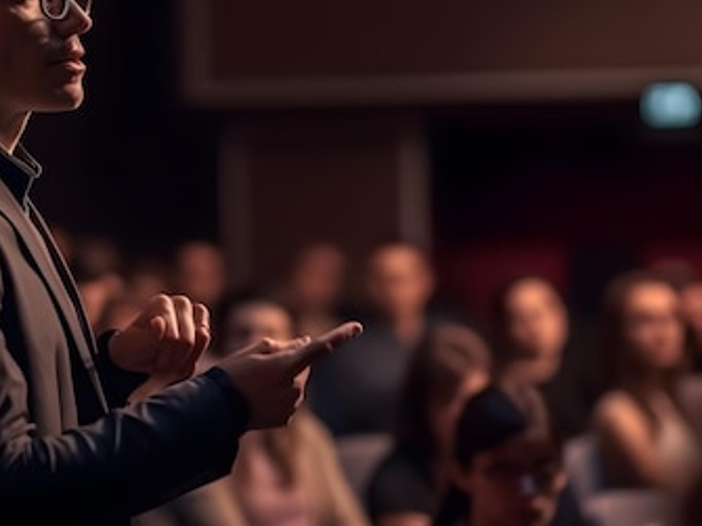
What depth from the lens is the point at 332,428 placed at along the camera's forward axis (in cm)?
527

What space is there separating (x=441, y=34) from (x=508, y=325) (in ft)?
10.7

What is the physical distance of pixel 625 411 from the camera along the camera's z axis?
186 inches

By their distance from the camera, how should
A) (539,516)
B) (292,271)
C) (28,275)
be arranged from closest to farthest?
(28,275)
(539,516)
(292,271)

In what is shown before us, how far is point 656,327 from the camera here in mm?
4924

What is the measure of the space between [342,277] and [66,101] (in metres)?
6.61

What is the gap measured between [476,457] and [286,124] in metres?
5.22

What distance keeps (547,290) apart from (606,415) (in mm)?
594

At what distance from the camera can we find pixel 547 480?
3294mm

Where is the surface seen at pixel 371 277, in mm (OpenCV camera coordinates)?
(61, 43, 6162)

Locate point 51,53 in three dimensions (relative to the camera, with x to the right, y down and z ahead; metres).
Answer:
(-0.24, -0.17, 1.71)

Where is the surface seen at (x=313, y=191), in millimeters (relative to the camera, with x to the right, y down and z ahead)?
(-150, -283, 8403)

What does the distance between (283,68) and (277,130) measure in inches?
11.6

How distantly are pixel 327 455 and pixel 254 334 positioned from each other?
293 millimetres

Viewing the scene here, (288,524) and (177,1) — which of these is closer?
(288,524)

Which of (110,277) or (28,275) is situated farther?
(110,277)

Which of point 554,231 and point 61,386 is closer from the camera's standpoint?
point 61,386

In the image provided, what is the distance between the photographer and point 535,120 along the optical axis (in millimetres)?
8638

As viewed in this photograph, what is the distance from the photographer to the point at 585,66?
8218 mm

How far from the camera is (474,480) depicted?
10.7 feet

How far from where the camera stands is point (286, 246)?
8.37m

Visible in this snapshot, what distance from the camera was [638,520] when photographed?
3.99 metres

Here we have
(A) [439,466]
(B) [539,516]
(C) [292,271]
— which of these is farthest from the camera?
(C) [292,271]
